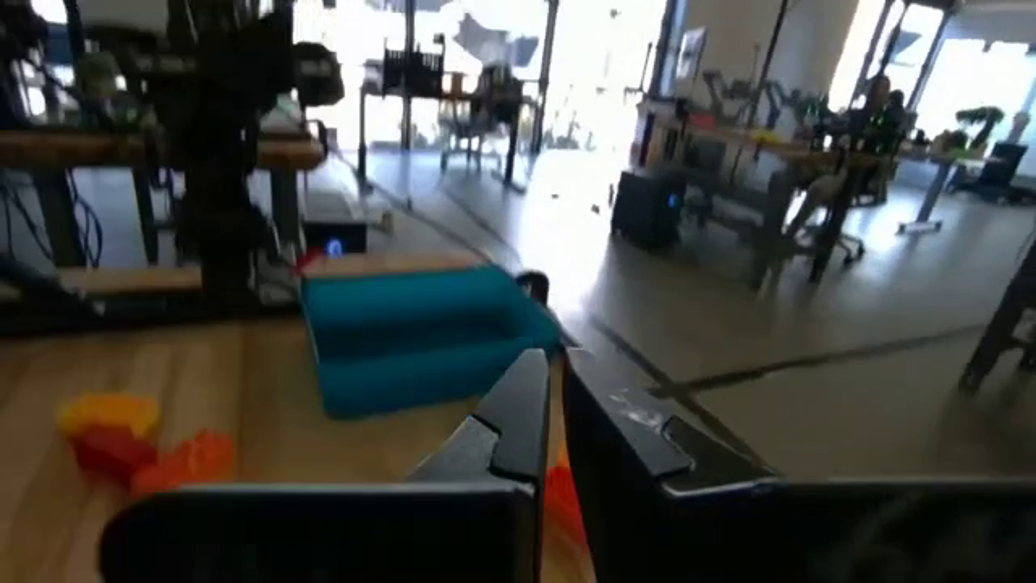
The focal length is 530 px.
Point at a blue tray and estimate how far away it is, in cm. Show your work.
Pixel: (424, 331)
Opposite edges: (314, 351), (549, 315)
Size in the image = √((549 - 314)² + (351 - 315)²) = 238 px
Real size ≈ 27.0 cm
Depth = focal length · real size / size in the image = 530 · 27.0 / 238 = 60.1 cm
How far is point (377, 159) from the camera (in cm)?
463.9
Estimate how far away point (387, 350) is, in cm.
61.3
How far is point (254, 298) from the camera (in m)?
0.65
